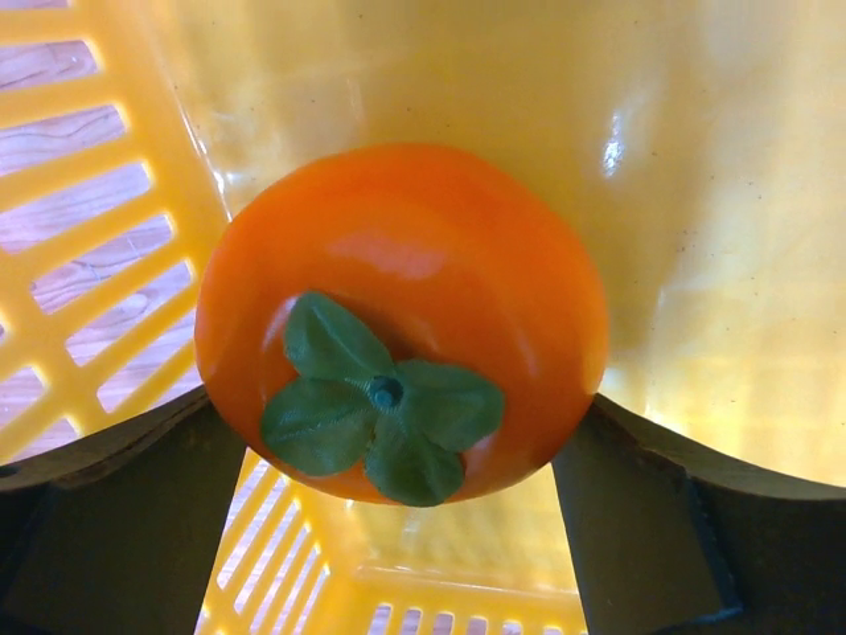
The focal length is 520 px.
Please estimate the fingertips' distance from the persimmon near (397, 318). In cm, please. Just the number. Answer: 6.1
